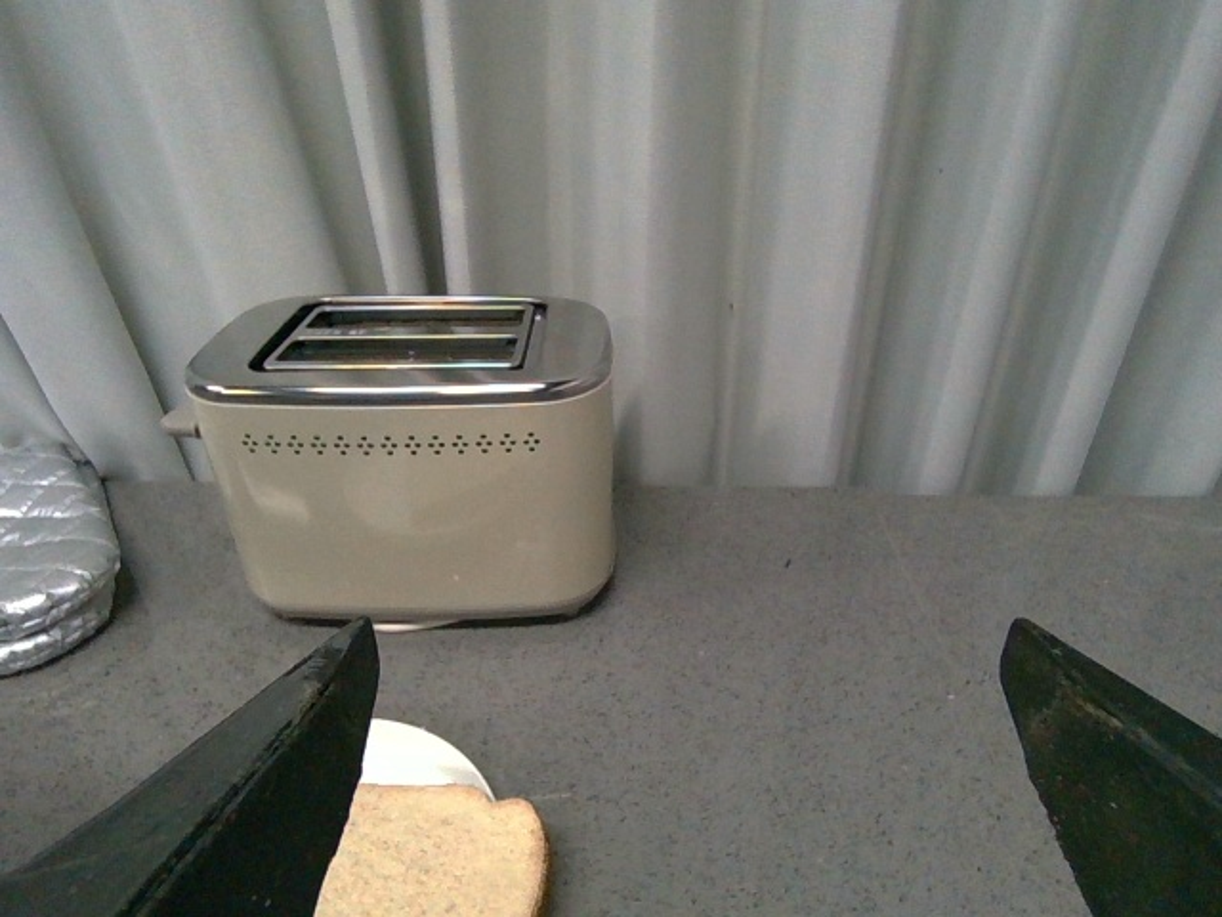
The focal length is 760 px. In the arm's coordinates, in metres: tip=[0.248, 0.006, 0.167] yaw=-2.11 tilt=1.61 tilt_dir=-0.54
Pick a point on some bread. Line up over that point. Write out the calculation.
Bread: at (430, 851)
Where the gripper would land: below the image
Gap right in the image ≈ -0.100 m
Gap up in the image ≈ 0.148 m
Image right, in the arm's axes = (cos(yaw), sin(yaw)) = (cos(-2.11), sin(-2.11)) = (-0.513, -0.858)
Image up, in the arm's axes = (-sin(yaw), cos(yaw)) = (0.858, -0.513)
Move = gap right × image right + gap up × image up = -0.100 × (-0.513, -0.858) + 0.148 × (0.858, -0.513) = (0.178, 0.010) m
New position = tip + move = (0.248, 0.006) + (0.178, 0.010) = (0.426, 0.016) m
Distance to move = √(0.178² + 0.010²) = 0.178 m
Lined up before moving (within 0.02 m)? 0.178 ≥ 0.02, so no
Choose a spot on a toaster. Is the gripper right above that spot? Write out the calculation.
Toaster: at (409, 459)
Where the gripper would land: below the image
Gap right in the image ≈ -0.130 m
Gap up in the image ≈ 0.308 m
Image right, in the arm's axes = (cos(yaw), sin(yaw)) = (cos(-2.11), sin(-2.11)) = (-0.513, -0.858)
Image up, in the arm's axes = (-sin(yaw), cos(yaw)) = (0.858, -0.513)
Move = gap right × image right + gap up × image up = -0.130 × (-0.513, -0.858) + 0.308 × (0.858, -0.513) = (0.331, -0.046) m
New position = tip + move = (0.248, 0.006) + (0.331, -0.046) = (0.579, -0.040) m
Distance to move = √(0.331² + (-0.046)²) = 0.334 m
Lined up (within 0.02 m)? 0.334 ≥ 0.02, so no
